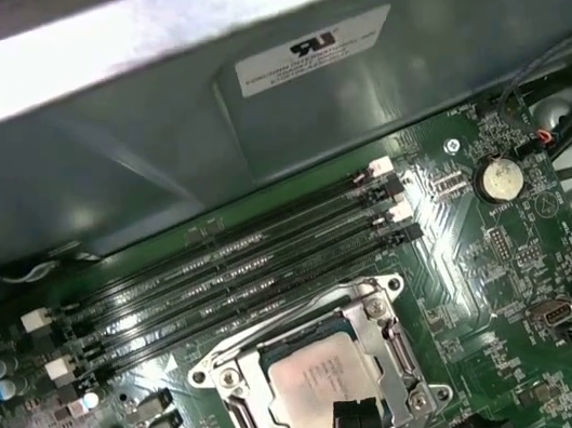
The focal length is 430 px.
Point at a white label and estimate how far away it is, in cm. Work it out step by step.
Pixel: (273, 67)
Opposite edges: (239, 81), (383, 23)
Size in the image = sqrt((383 - 239)^2 + (81 - 23)^2) = 155 px
Actual size ≈ 3.0 cm
Distance from the camera = focal length * actual size / size in the image = 430 * 3.0 / 155 = 8.3 cm
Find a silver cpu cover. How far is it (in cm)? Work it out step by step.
Pixel: (337, 347)
Opposite edges: (235, 424), (409, 347)
Size in the image = sqrt((409 - 235)^2 + (424 - 347)^2) = 190 px
Actual size ≈ 8.2 cm
Distance from the camera = focal length * actual size / size in the image = 430 * 8.2 / 190 = 18.6 cm
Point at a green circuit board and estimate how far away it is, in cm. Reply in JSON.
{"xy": [487, 261], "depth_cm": 20.1}
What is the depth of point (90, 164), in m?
0.089
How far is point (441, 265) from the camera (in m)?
0.198
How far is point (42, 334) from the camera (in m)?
0.162
